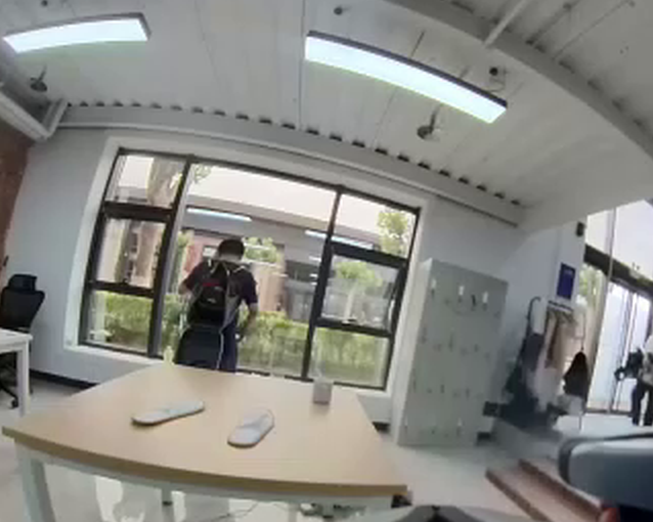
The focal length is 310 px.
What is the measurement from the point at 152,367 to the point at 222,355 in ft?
2.825

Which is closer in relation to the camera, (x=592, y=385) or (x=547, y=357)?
(x=547, y=357)

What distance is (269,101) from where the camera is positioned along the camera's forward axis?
2.822 meters

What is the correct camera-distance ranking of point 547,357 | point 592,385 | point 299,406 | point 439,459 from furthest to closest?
point 592,385, point 547,357, point 439,459, point 299,406

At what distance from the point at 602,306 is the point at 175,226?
5.672 m

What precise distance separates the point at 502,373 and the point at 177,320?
367.1 cm

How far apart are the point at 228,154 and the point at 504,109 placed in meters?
2.671

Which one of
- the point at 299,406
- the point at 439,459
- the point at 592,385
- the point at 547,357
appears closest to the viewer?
the point at 299,406

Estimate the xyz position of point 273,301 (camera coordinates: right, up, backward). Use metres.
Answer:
(-0.575, -0.422, -3.372)

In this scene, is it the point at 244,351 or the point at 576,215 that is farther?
the point at 244,351

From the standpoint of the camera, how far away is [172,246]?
3.374 m

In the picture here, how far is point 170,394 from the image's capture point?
102.4 centimetres

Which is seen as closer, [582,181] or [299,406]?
[299,406]

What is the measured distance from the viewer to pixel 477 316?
104.49 inches

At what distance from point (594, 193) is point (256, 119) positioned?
126.78 inches

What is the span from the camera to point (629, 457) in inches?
2.47

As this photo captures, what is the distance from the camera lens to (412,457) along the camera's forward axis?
7.124 feet

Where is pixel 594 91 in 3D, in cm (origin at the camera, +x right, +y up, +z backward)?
(149.6, 118.9, -141.5)

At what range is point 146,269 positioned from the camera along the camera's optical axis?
3355 millimetres

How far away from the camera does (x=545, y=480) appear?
1471 mm

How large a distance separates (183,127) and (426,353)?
323.7 cm

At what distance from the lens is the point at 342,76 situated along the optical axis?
2297 millimetres

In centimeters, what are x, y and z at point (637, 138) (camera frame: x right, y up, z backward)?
(189.3, 99.3, -139.4)
